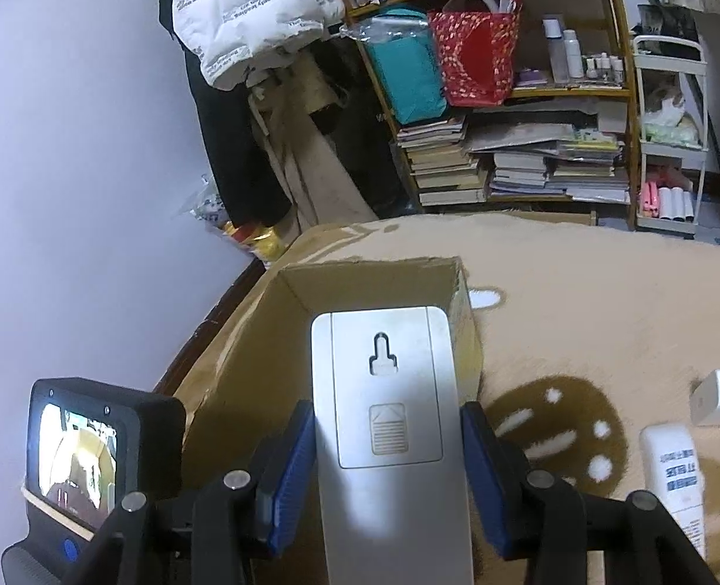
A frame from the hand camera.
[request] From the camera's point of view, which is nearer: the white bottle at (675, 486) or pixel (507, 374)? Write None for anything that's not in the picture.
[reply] I'd say the white bottle at (675, 486).
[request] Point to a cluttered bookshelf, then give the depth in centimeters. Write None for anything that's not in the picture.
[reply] (507, 104), 82 centimetres
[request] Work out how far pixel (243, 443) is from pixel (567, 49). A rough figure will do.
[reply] Approximately 106 centimetres.
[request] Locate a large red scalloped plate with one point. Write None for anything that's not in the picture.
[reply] None
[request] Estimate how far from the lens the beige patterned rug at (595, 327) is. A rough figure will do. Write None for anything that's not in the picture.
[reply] That's 26 centimetres.
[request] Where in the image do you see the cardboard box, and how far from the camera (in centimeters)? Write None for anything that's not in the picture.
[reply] (366, 286), 26 centimetres
